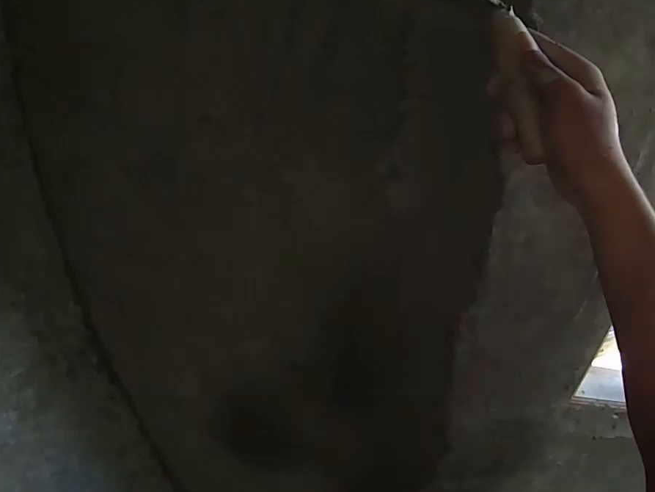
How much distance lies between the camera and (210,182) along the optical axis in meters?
0.632

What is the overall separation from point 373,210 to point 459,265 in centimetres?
14.0

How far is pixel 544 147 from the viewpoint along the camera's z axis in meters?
0.305

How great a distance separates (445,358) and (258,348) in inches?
12.88

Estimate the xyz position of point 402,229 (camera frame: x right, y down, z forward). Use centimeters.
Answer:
(10.0, -2.3, 59.9)

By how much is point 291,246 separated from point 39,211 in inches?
18.73

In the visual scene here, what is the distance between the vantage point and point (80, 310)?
845mm

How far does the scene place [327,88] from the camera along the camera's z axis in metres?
0.515

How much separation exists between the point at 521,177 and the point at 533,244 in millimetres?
99

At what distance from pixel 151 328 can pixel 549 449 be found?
0.843 metres

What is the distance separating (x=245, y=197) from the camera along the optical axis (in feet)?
2.063

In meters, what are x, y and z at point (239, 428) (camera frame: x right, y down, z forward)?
(-0.203, 0.404, 0.946)

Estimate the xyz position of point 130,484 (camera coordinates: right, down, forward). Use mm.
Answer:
(-568, 648, 1054)

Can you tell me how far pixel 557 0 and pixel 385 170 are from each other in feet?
0.966

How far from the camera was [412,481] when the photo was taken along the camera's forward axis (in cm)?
92.1

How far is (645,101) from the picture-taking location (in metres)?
0.408

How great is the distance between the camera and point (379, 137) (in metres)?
0.533

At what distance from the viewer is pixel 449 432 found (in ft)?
2.606
